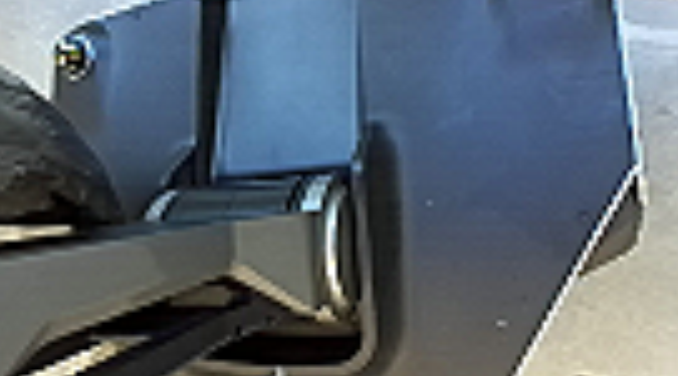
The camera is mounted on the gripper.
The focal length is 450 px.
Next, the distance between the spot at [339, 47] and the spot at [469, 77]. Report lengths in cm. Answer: 15.3 cm
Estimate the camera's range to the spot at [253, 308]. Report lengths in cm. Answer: 29.5 cm
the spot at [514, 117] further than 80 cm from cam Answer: No
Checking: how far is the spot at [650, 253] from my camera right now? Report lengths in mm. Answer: 579 mm
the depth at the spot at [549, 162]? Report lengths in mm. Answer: 370 mm
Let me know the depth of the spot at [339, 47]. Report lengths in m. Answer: 0.481 m
